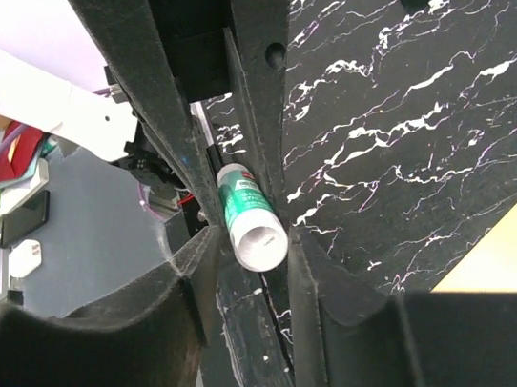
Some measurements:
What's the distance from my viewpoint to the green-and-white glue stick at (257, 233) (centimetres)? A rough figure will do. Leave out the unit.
14

